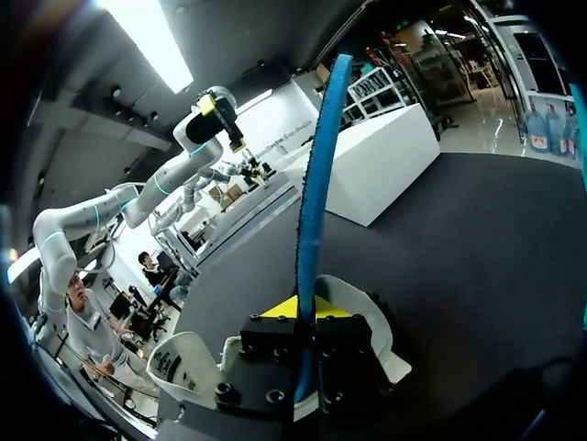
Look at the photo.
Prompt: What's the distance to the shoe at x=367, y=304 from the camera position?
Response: 0.115 m

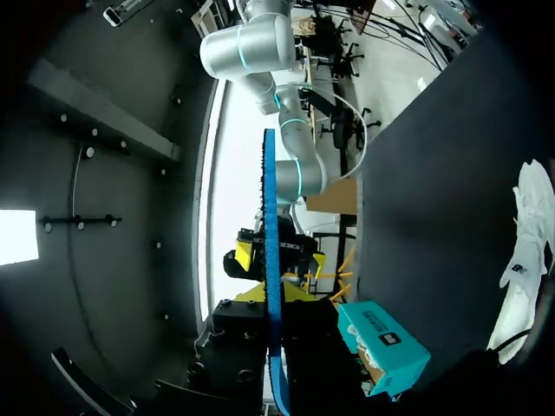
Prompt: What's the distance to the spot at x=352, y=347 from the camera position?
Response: 0.595 m

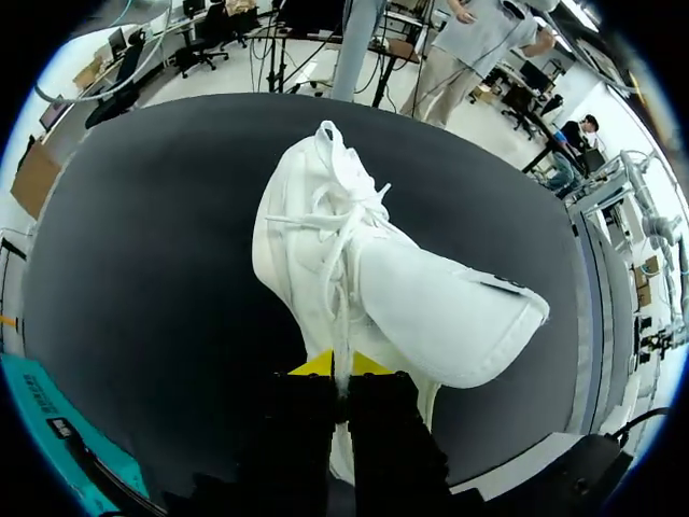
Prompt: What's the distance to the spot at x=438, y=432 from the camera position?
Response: 0.212 m

